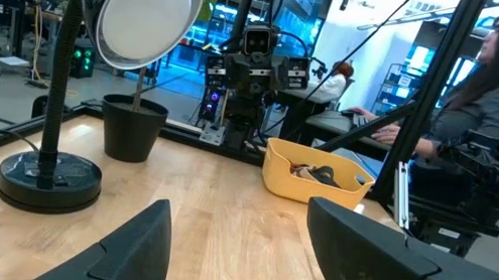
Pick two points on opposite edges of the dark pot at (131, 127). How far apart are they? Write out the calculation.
Physical span ~ 9.8 cm
Edges: (104, 128), (160, 128)
Span in the image = 160 - 104 = 56 px
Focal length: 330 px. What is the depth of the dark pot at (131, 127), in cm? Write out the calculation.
Depth = focal length * physical span / span in the image = 330 * 9.8 / 56 = 57.8 cm
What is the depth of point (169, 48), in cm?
35.5
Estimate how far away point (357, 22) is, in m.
4.578
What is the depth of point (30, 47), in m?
4.402
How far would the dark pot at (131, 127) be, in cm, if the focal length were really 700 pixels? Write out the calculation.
Depth = focal length * physical span / span in the image = 700 * 9.8 / 56 = 122.5 cm
